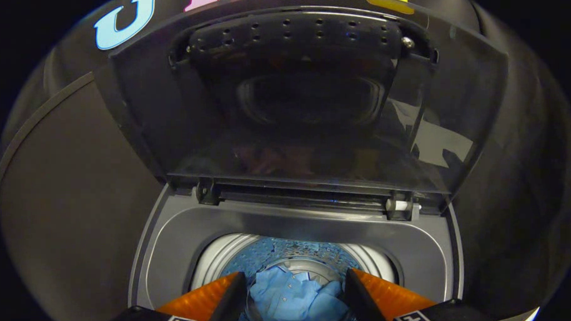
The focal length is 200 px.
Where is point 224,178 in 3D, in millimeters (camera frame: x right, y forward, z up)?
(-71, 232, -22)

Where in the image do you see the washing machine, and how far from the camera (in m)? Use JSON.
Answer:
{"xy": [297, 221], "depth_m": 0.225}

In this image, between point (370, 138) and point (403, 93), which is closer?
point (403, 93)

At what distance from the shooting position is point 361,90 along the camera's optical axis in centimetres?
13.8

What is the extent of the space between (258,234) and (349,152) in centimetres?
17.5

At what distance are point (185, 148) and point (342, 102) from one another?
0.548 feet

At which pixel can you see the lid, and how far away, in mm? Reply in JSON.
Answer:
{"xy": [303, 96], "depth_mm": 150}

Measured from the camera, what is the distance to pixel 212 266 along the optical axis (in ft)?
0.782

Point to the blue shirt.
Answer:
(293, 306)

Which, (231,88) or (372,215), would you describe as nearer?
(231,88)

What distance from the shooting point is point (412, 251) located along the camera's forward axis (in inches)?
7.71

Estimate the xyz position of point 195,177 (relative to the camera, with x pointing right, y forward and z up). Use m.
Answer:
(-0.113, 0.238, -0.020)

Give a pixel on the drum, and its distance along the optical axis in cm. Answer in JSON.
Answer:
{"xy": [215, 258], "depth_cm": 24.7}

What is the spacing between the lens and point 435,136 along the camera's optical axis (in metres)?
0.147

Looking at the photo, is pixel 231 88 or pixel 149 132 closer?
pixel 231 88

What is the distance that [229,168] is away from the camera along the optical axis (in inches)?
8.60

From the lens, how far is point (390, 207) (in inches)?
8.02

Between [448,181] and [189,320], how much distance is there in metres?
0.261

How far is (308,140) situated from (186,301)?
168 mm

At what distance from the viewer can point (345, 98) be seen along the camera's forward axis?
14.5 cm

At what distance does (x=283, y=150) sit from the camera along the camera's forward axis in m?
0.192
